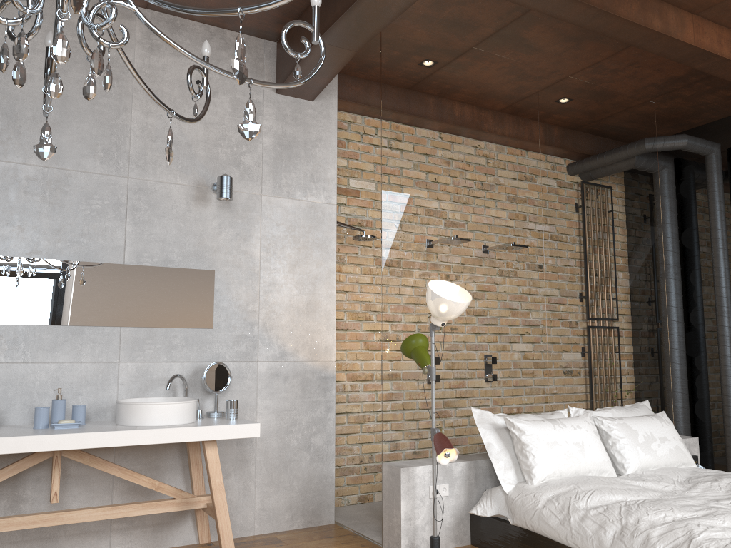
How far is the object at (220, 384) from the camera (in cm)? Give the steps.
Endpoints: (226, 365), (207, 414)
True size ~ 32.8 cm
Apparent size = sqrt((226 - 207)**2 + (414 - 365)**2) = 53 px
Focal length ~ 630 px
Distance = focal length * true size / apparent size = 630 * 32.8 / 53 = 389.9 cm
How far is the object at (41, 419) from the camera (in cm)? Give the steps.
Endpoints: (41, 406), (41, 429)
True size ~ 11.7 cm
Apparent size = 429 - 406 = 23 px
Distance = focal length * true size / apparent size = 630 * 11.7 / 23 = 320.5 cm
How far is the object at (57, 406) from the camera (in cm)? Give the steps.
Endpoints: (59, 387), (57, 423)
True size ~ 19.4 cm
Apparent size = sqrt((59 - 57)**2 + (423 - 387)**2) = 36 px
Distance = focal length * true size / apparent size = 630 * 19.4 / 36 = 339.5 cm
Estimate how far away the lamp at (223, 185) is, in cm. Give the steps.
Endpoints: (224, 174), (223, 200)
True size ~ 17.2 cm
Apparent size = sqrt((224 - 223)**2 + (200 - 174)**2) = 26 px
Distance = focal length * true size / apparent size = 630 * 17.2 / 26 = 416.8 cm
